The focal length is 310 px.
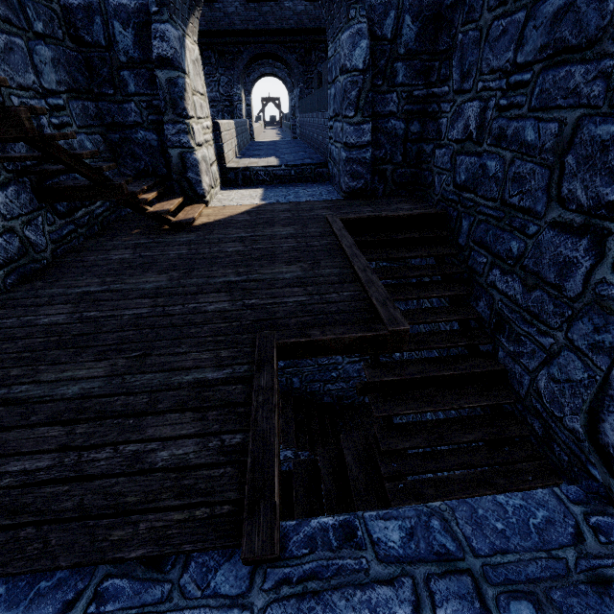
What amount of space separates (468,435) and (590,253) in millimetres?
2296

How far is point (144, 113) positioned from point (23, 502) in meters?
6.10

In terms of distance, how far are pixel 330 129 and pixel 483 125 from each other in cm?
383

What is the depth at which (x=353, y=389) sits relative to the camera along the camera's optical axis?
31.6 ft

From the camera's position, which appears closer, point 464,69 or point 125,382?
point 125,382

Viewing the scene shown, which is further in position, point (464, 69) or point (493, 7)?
point (464, 69)

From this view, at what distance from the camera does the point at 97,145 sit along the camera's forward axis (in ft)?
17.4

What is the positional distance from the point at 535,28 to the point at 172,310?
16.1 ft

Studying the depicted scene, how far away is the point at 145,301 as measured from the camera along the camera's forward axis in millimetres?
3041

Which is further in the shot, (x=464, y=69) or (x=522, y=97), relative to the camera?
(x=464, y=69)

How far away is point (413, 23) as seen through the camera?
5.15 metres

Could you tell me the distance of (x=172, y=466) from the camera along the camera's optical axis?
158cm

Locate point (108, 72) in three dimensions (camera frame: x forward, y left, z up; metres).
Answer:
(5.11, 3.29, 3.90)

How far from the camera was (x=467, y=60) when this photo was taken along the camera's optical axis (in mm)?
4570

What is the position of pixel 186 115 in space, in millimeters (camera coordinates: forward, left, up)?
(5352, 2099, 3336)

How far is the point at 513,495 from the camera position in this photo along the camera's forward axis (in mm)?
1432

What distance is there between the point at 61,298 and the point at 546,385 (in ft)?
17.9

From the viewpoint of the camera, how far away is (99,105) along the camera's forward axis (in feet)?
17.2

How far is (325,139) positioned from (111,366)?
8.01 m

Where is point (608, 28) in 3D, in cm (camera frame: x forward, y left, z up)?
(266, -261, 241)

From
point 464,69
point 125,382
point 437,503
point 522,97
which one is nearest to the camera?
point 437,503

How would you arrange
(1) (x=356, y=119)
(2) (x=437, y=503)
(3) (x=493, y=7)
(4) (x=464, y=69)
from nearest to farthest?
(2) (x=437, y=503) < (3) (x=493, y=7) < (4) (x=464, y=69) < (1) (x=356, y=119)

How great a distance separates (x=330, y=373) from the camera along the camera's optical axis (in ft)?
30.1
